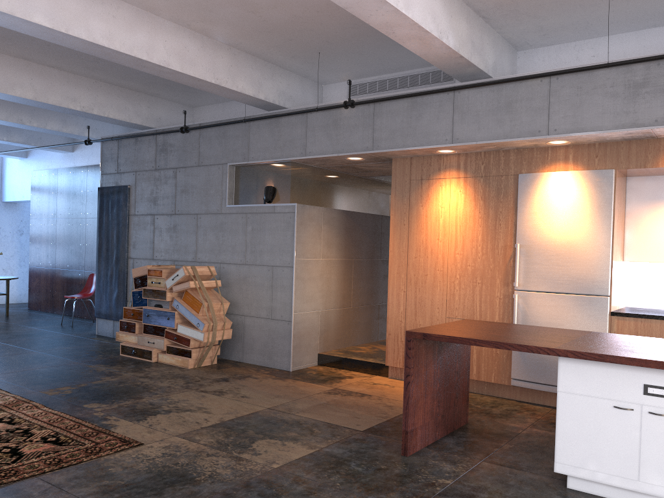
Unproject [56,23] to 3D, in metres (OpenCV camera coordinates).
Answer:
(-2.71, -2.15, 5.18)

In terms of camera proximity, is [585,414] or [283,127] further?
[283,127]

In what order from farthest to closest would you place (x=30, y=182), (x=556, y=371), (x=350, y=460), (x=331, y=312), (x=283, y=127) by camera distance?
(x=30, y=182), (x=331, y=312), (x=283, y=127), (x=556, y=371), (x=350, y=460)

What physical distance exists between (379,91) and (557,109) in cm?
317

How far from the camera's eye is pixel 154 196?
8.92 metres

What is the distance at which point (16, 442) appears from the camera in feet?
14.3

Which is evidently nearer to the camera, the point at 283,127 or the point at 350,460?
the point at 350,460

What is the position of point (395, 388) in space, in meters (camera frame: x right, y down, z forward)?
(0.45, 1.46, 6.58)

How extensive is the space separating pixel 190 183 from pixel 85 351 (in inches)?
112

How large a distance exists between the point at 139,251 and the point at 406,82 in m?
4.89

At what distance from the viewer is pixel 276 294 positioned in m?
7.48

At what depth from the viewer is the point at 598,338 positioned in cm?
432

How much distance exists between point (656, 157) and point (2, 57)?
787 cm

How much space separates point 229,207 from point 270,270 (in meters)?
1.16

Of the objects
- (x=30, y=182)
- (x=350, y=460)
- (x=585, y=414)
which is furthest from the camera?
(x=30, y=182)

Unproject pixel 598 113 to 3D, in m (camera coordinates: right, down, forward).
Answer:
(2.22, -1.35, 5.26)

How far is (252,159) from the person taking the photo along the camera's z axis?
304 inches

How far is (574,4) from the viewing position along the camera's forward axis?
5.46 metres

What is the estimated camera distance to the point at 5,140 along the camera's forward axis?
435 inches

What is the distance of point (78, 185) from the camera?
11992mm

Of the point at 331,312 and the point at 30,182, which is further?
the point at 30,182

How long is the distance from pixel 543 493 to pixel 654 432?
807 millimetres

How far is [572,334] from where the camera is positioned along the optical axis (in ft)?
14.8
